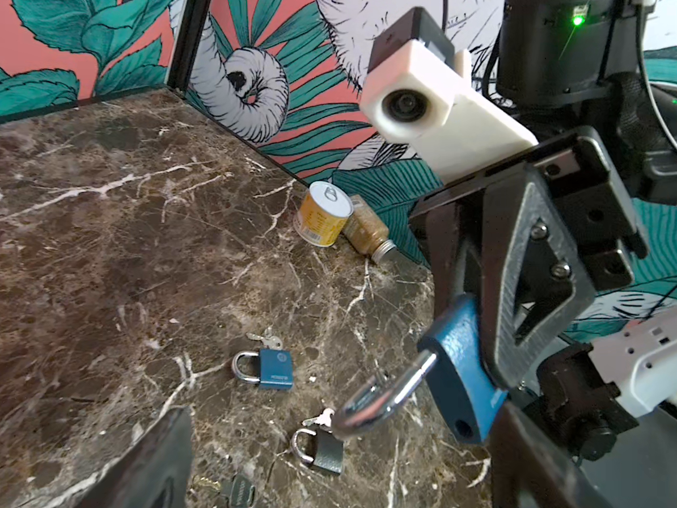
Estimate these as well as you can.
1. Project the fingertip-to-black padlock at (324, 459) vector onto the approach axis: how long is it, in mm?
155 millimeters.
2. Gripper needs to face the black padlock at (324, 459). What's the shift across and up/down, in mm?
Left 9 millimeters, down 261 millimeters.
